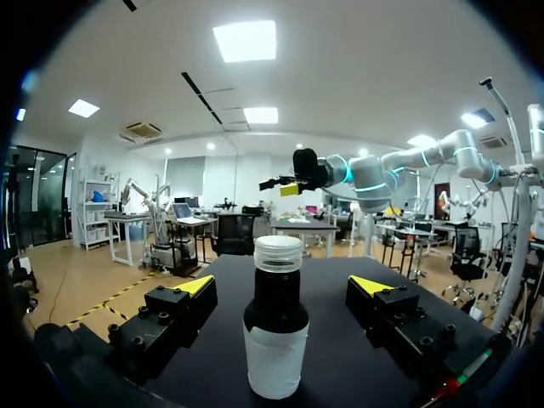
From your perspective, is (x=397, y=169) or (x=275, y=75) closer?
(x=397, y=169)

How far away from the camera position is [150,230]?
427.8 cm

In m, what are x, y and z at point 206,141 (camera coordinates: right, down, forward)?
(-1.726, -1.652, 4.009)

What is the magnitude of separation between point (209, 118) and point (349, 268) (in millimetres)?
3469

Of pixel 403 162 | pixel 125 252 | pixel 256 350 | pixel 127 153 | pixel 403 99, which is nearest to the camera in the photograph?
pixel 256 350

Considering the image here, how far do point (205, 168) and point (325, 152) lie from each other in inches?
133.36

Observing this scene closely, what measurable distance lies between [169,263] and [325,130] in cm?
377.4

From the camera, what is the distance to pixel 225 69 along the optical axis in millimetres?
1617

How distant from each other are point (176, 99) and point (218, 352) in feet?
10.199

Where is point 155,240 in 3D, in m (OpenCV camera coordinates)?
(-1.947, 0.513, 2.405)

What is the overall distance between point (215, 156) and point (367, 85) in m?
4.306

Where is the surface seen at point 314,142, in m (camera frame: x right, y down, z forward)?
(0.864, -1.532, 3.934)

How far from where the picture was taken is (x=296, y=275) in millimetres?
137

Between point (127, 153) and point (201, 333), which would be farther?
point (127, 153)

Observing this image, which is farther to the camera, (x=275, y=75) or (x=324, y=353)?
(x=275, y=75)

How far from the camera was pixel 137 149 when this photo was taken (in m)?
3.826

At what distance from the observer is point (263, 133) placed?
368.6cm

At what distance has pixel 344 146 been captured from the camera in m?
3.965

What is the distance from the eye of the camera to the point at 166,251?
2.233 metres

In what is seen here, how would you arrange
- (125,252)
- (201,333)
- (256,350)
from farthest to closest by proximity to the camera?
(125,252) > (201,333) > (256,350)

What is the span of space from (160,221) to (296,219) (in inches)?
82.53

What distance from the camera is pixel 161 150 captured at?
4.331 m

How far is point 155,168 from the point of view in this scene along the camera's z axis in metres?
4.848
